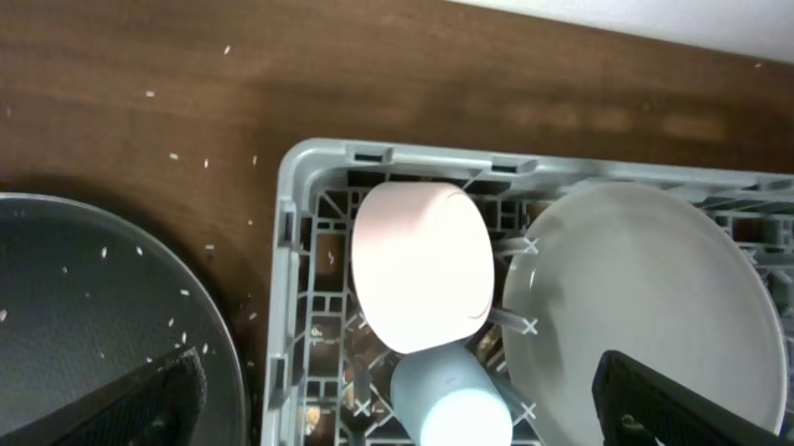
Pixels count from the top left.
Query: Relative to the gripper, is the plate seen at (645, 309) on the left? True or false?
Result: false
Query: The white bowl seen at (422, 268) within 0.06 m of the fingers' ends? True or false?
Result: false
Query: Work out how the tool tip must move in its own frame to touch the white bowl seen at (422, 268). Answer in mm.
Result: 16 mm to the right / 48 mm down / 127 mm forward
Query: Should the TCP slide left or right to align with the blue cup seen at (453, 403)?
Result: right
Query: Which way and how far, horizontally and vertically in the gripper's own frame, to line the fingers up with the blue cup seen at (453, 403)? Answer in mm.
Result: 34 mm to the right / 122 mm down
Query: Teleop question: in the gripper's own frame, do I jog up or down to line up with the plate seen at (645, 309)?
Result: down
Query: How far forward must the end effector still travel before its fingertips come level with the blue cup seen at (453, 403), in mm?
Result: approx. 98 mm
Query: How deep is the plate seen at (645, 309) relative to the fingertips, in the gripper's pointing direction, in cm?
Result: approx. 11.8 cm
